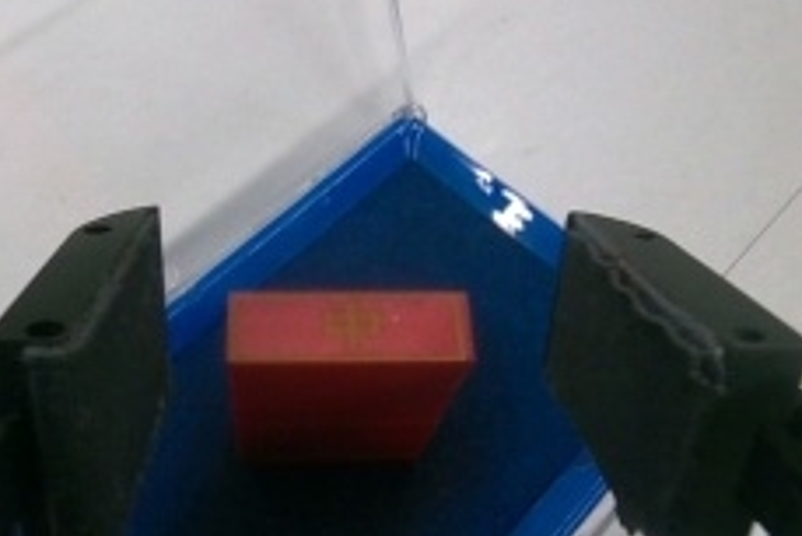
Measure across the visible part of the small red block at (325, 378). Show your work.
Actual size ≈ 3.1 cm
Edges: (229, 378), (464, 378)
Apparent size = 464 − 229 = 235 px
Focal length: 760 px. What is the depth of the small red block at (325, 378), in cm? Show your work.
Depth = focal length × actual size ÷ apparent size = 760 × 3.1 ÷ 235 = 10.0 cm
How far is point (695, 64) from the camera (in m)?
0.203
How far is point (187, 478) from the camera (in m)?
0.134
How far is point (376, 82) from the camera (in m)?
0.196
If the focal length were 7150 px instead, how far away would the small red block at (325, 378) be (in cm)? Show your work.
Depth = focal length × actual size ÷ apparent size = 7150 × 3.1 ÷ 235 = 94.3 cm
